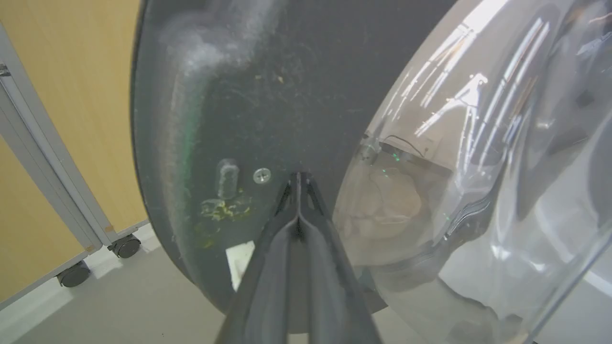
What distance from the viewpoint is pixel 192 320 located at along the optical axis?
52.4 cm

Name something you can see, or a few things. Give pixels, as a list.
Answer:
- wheeled yellow partition [57, 143]
- glass bowl [453, 167]

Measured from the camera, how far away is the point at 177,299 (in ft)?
1.849

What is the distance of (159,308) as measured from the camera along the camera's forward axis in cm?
54.4
